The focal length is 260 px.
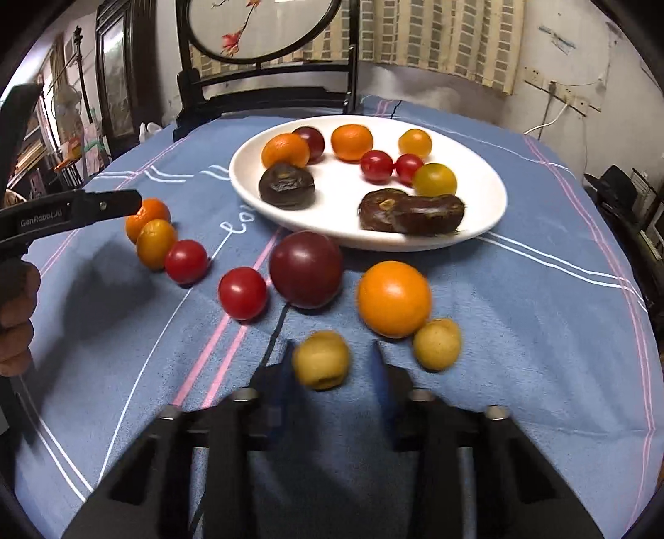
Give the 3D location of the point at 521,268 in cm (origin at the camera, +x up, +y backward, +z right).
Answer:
(1.1, -16.5, 15.2)

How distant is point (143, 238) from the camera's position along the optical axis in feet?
0.480

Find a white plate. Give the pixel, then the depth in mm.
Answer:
(493,194), 185 mm

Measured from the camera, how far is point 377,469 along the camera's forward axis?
0.090 metres

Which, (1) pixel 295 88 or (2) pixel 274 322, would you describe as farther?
(1) pixel 295 88

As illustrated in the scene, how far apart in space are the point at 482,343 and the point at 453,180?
0.419 feet

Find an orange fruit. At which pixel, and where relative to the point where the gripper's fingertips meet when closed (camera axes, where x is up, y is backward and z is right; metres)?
(394, 299), offset (0.029, 0.014, 0.027)

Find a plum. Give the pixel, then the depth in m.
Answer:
(306, 270), 0.123 m

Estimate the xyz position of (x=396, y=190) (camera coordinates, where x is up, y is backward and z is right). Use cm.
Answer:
(6.4, -16.9, 4.4)

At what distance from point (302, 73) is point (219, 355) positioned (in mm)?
1185

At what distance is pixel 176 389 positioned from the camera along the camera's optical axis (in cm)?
11.1

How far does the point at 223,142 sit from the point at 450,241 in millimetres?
353

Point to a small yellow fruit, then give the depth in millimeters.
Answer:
(320, 360), 106 millimeters

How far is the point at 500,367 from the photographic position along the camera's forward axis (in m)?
0.118

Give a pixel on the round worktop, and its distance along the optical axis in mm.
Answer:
[539, 299], 146 mm

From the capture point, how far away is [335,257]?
0.423 ft

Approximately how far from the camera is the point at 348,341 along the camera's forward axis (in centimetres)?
13.2

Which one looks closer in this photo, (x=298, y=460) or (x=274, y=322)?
(x=298, y=460)

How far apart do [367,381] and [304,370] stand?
33 millimetres

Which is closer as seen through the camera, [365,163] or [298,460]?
[298,460]

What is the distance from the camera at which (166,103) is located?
3.427ft

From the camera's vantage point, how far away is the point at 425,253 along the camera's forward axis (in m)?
0.172
